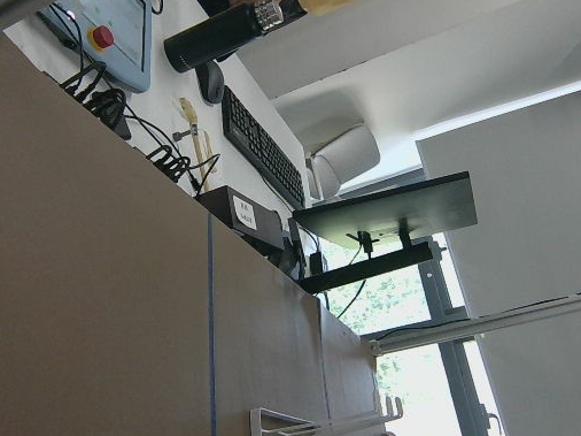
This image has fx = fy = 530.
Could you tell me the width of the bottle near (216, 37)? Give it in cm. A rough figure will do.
It's about 7 cm across.
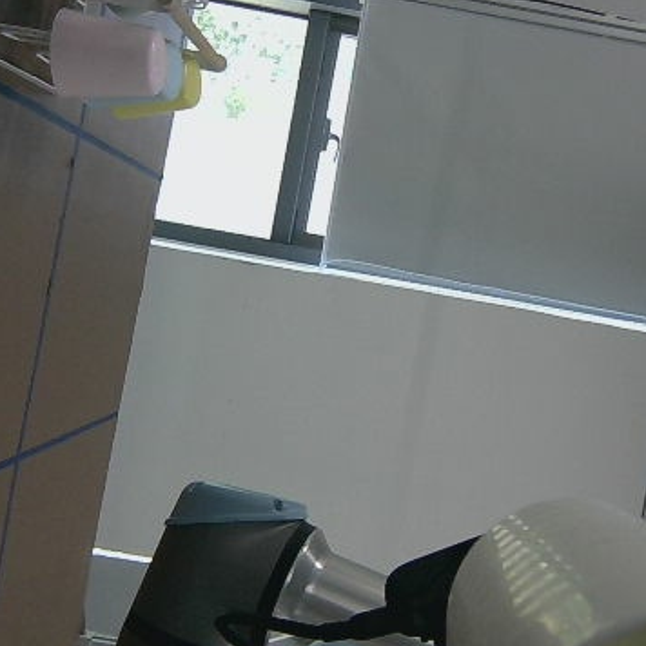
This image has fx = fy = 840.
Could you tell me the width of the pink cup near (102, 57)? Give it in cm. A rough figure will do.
It's about 6 cm across.
